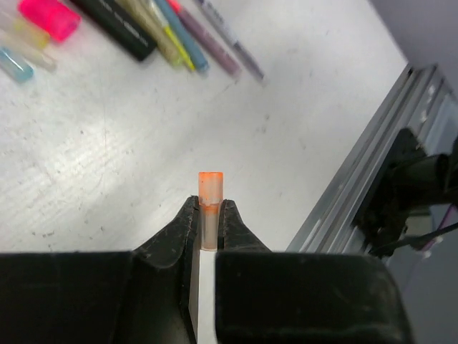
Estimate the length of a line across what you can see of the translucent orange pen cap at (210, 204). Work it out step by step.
Actual size: about 3.7 cm
Edge pixels: (210, 172), (210, 250)
Size in pixels = 250 - 172 = 78 px
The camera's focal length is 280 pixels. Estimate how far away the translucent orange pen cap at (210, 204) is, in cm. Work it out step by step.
Distance = focal length * actual size / size in pixels = 280 * 3.7 / 78 = 13.3 cm
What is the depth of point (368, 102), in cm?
39.5
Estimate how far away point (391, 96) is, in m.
0.43
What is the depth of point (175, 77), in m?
0.25
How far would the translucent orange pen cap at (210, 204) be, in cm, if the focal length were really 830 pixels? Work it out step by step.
Distance = focal length * actual size / size in pixels = 830 * 3.7 / 78 = 39.4 cm
